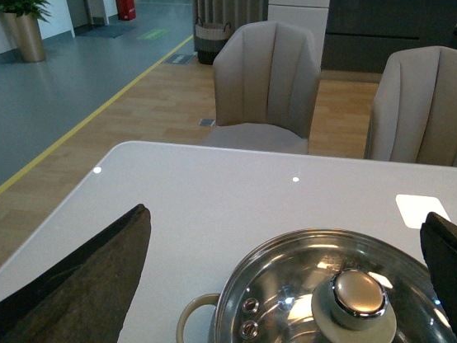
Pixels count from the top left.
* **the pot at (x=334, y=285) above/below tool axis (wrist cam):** 15.9cm down.
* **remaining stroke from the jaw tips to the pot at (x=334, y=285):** 9.7cm.
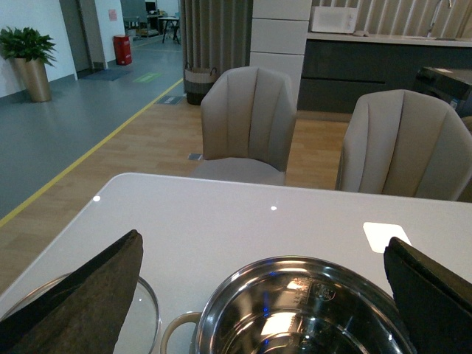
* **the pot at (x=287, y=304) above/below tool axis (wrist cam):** 26.1cm down.
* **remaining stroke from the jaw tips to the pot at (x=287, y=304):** 17.4cm.
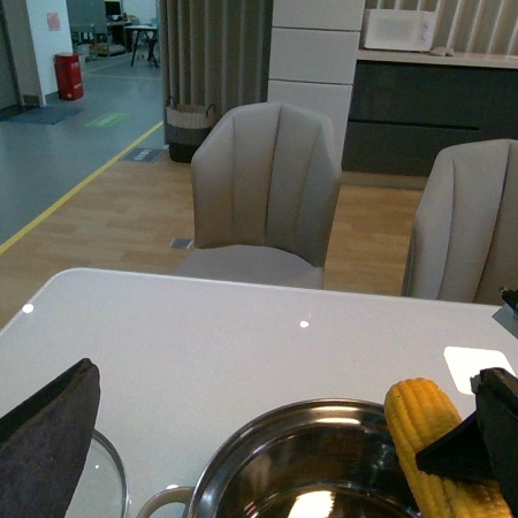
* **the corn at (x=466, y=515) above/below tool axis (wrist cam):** 15.5cm down.
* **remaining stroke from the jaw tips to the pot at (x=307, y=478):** 17.2cm.
